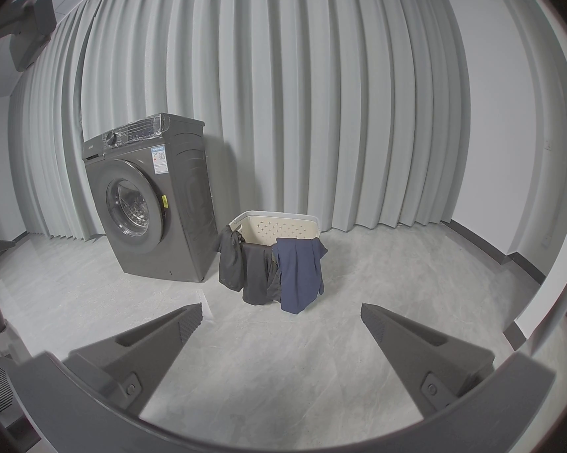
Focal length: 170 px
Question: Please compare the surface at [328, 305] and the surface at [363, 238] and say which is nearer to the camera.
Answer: the surface at [328, 305]

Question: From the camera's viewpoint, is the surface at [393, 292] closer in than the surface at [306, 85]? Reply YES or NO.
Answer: YES

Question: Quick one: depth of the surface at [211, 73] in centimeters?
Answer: about 81.2 cm

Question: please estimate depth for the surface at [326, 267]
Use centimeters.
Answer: about 98.9 cm

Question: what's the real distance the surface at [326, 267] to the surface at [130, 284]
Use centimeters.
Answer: about 118.9 cm

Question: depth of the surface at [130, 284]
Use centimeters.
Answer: about 78.6 cm

